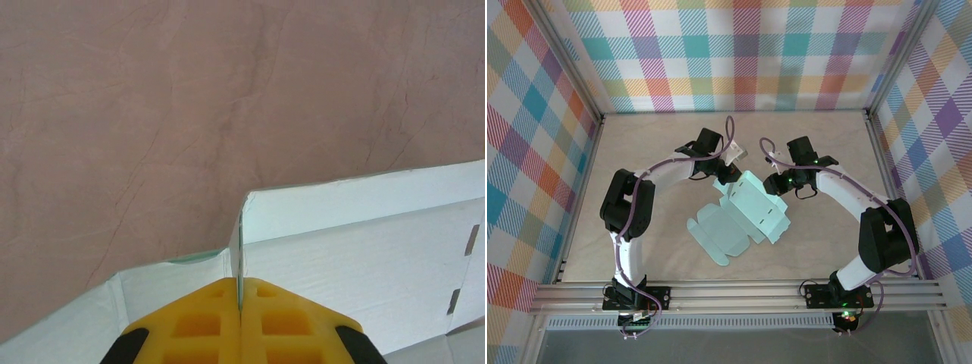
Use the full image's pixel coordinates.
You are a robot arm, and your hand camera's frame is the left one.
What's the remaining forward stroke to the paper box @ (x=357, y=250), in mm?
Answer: 45 millimetres
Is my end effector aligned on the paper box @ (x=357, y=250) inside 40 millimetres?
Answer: No
